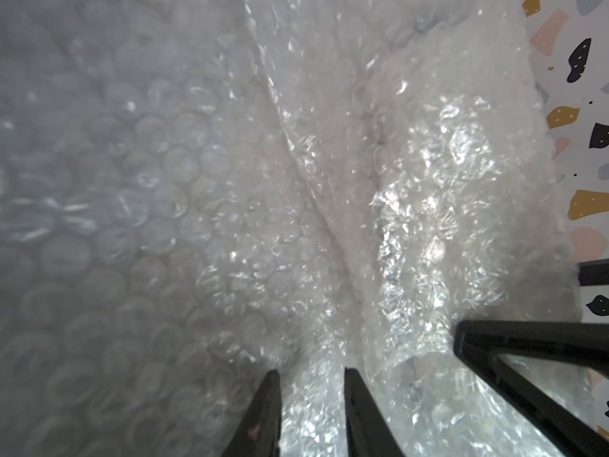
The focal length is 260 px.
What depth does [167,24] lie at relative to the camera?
8.5 cm

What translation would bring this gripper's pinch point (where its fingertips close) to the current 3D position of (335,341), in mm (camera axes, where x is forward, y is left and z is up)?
(18, -9, 5)

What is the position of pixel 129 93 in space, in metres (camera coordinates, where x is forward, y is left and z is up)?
(0.078, 0.051, 0.037)

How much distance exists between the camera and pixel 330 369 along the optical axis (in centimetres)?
11.1

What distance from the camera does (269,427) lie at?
7.1 cm

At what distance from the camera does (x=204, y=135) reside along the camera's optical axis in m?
0.089

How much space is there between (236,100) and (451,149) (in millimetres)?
85

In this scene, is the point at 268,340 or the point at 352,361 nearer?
the point at 268,340

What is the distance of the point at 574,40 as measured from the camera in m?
0.309

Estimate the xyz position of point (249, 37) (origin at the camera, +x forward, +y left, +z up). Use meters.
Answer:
(0.099, 0.021, 0.068)

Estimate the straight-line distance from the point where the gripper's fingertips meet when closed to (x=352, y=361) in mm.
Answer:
31

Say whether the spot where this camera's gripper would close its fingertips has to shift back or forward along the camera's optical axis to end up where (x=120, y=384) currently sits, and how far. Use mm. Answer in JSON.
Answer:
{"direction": "back", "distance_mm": 22}

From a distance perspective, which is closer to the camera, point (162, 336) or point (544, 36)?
point (162, 336)

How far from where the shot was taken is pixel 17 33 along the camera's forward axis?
0.066 meters

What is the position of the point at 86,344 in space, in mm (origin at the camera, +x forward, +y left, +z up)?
(69, 57, -28)

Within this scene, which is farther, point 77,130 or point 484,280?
point 484,280

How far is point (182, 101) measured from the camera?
0.283ft

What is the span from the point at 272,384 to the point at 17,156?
8.8 centimetres

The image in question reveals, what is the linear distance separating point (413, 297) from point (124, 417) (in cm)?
10.9

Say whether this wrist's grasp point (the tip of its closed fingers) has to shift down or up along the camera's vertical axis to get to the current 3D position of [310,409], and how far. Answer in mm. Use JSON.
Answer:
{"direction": "down", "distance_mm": 19}

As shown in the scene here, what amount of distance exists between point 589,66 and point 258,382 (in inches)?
19.54

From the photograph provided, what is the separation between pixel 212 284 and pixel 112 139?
49mm

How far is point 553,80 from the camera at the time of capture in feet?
1.091

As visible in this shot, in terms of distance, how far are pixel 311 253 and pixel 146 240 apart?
5.8 centimetres

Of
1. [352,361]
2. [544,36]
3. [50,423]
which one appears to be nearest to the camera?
[50,423]

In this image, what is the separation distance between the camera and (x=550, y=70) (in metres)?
0.332

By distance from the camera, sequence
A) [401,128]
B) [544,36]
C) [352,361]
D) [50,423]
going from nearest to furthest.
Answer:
[50,423] < [401,128] < [352,361] < [544,36]
